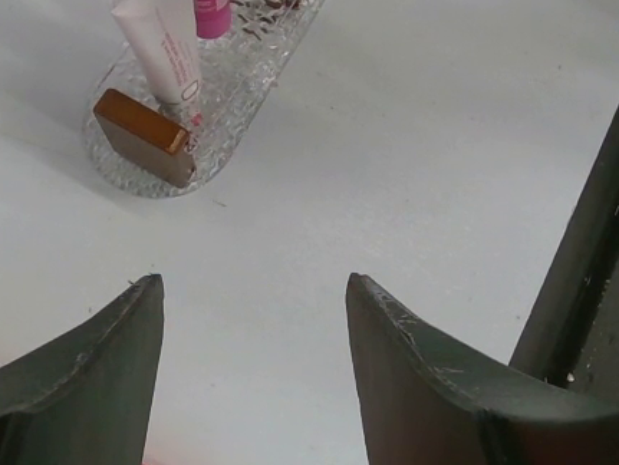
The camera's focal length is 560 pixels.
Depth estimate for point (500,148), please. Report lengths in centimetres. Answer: 45.0 centimetres
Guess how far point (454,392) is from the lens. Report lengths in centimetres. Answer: 7.4 centimetres
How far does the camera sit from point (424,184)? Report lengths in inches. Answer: 17.1 inches
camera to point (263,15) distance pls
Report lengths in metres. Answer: 0.439 metres
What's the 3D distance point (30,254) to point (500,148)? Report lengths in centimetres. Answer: 36.2 centimetres
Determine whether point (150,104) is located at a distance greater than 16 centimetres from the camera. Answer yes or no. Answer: yes
